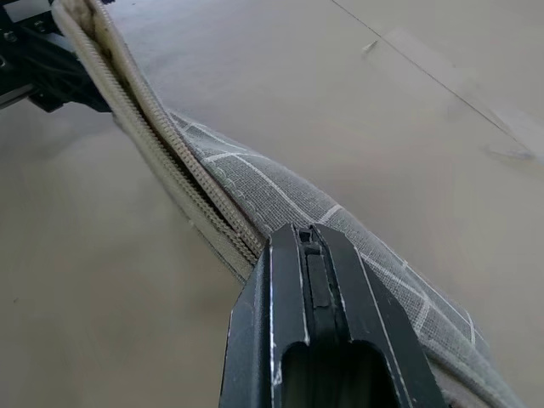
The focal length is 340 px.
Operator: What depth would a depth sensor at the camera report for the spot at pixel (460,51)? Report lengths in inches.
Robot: Roughly 11.9 inches from the viewpoint.
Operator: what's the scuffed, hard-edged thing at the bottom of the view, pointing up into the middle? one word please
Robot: gripper
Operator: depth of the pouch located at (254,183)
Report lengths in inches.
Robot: It's about 4.2 inches away.
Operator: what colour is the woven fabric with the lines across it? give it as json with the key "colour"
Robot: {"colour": "grey"}
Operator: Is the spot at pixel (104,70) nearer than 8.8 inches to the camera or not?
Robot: yes
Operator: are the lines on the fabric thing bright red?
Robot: no, they're white
